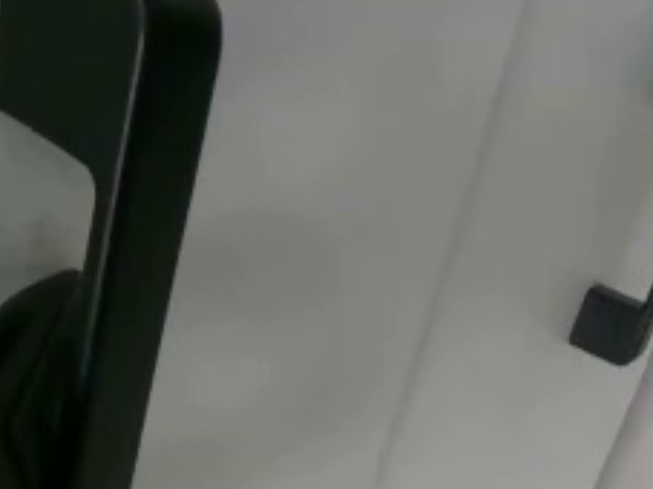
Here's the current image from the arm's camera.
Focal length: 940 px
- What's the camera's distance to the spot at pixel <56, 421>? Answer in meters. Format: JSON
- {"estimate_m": 0.109}
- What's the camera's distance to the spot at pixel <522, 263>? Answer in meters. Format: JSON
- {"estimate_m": 0.283}
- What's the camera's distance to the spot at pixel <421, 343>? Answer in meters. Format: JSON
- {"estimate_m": 0.243}
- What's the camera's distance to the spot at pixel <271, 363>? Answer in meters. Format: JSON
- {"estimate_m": 0.189}
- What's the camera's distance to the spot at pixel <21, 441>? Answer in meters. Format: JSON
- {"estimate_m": 0.101}
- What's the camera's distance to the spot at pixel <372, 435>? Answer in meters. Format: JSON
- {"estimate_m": 0.240}
